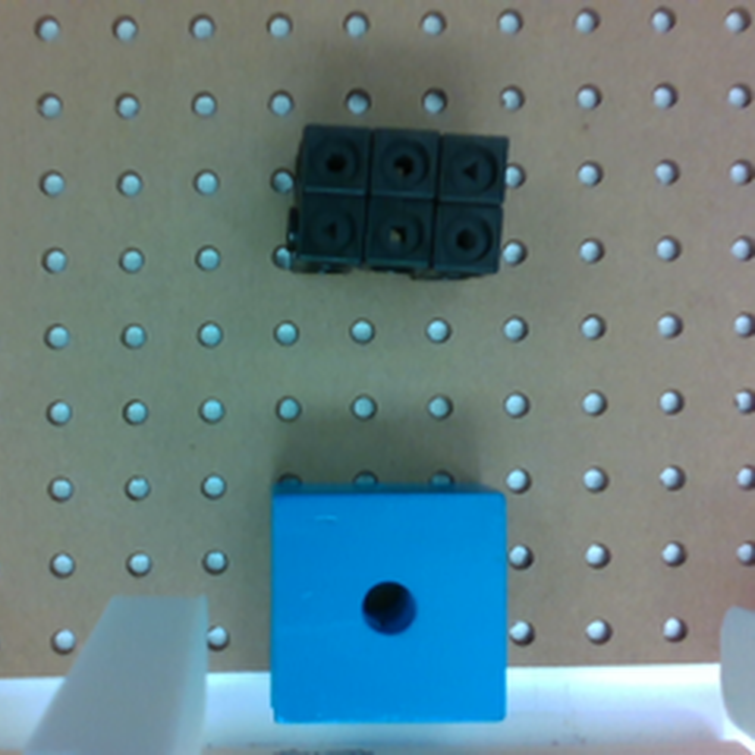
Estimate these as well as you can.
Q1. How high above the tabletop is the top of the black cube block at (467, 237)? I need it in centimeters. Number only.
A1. 4.0

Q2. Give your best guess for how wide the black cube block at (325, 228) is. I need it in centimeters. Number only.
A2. 2.1

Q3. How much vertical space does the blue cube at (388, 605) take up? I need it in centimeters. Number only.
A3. 3.1

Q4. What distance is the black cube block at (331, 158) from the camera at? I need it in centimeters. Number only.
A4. 28.4

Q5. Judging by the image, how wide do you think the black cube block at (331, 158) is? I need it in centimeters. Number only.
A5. 2.0

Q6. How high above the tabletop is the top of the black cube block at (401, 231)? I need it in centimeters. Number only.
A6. 4.0

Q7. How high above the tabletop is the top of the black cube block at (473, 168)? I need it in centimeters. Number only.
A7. 4.0

